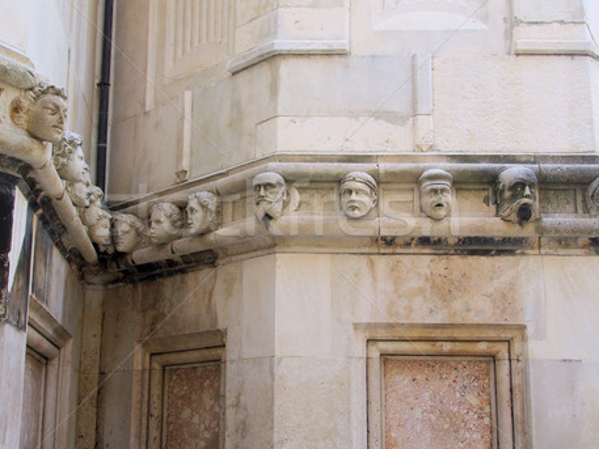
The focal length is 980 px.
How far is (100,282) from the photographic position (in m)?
7.17

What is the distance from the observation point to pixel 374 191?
5.98m

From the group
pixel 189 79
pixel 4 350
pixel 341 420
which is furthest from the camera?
pixel 189 79

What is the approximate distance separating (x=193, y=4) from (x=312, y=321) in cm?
265

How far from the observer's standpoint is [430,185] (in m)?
5.91

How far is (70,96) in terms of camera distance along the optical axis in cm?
640

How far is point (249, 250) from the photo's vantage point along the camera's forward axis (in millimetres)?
6220

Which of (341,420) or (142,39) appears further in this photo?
(142,39)

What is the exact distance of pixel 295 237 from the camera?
237 inches

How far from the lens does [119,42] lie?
24.8ft

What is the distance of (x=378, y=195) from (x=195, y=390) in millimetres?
1880

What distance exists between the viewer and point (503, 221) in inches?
235

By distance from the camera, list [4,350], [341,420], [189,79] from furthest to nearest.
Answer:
[189,79] > [341,420] > [4,350]

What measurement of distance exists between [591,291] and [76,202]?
318cm

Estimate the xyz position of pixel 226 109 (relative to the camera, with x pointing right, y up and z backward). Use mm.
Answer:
(-497, 782, -6612)

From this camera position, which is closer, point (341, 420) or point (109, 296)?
point (341, 420)

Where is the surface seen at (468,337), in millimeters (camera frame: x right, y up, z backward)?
(1035, -690, -6033)

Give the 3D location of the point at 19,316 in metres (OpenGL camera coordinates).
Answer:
(-1.44, -0.47, -5.01)

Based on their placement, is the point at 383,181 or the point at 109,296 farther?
the point at 109,296

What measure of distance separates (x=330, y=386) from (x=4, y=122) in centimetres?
245

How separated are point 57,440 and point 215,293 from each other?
58.5 inches

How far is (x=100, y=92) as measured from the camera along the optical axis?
747 cm

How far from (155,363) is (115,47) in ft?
8.17
